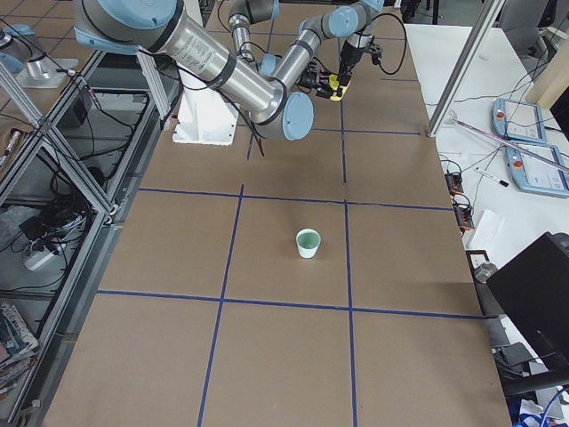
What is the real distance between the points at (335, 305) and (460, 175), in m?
0.818
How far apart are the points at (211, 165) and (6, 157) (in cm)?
87.8
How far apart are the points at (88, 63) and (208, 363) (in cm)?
177.6
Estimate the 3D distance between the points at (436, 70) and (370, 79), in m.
0.516
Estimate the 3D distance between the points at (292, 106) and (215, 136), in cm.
71.1
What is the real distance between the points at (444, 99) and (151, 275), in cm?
126.2
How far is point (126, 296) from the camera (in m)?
1.029
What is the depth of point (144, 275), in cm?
106.9
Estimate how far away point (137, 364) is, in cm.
91.8
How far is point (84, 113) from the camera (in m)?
2.572
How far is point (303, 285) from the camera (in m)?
1.054
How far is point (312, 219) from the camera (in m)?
1.196
